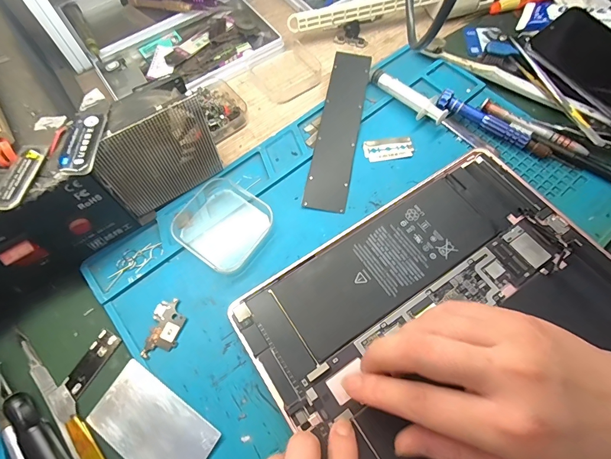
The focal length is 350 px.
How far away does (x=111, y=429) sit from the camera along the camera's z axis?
0.225 m

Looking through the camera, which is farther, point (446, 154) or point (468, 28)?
point (468, 28)

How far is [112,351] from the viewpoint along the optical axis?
248 millimetres

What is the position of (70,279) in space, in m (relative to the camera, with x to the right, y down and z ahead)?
(-0.179, 0.038, 0.268)

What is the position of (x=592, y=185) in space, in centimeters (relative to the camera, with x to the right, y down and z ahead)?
(23.4, -3.6, 28.7)

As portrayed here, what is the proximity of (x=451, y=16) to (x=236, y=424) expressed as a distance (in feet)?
1.433

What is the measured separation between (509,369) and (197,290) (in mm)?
202

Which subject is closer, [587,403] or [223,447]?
[587,403]

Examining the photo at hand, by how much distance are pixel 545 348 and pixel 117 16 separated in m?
0.510

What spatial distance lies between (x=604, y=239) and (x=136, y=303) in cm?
35.3

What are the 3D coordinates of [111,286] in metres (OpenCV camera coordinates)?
(-0.145, 0.043, 0.264)

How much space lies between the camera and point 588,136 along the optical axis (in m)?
0.296

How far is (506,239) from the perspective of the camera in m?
0.266

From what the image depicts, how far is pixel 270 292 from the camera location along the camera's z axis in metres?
0.256

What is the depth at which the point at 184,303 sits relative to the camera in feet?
0.846

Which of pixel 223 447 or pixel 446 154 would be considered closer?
pixel 223 447

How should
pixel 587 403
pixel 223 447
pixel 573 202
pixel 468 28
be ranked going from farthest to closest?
pixel 468 28 > pixel 573 202 > pixel 223 447 > pixel 587 403

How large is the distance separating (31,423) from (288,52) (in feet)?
1.231

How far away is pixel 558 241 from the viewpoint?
26.2cm

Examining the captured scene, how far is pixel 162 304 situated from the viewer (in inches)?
10.05

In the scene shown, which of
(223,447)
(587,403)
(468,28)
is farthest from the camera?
(468,28)

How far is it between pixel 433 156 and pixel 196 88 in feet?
0.749

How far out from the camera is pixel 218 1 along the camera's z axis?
1.235ft
